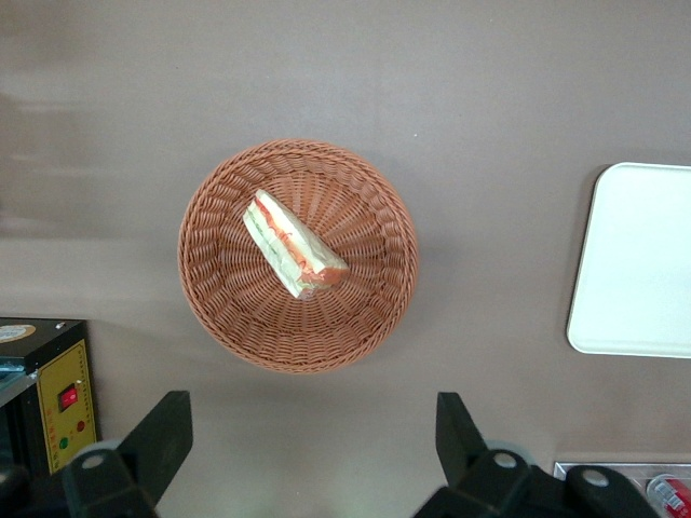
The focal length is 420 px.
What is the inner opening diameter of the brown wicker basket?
27.2 centimeters
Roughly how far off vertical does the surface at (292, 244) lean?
48 deg
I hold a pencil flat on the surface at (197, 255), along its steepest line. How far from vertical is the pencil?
30 deg
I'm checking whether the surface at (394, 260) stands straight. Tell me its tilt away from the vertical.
28 deg
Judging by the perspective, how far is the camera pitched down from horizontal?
78 deg
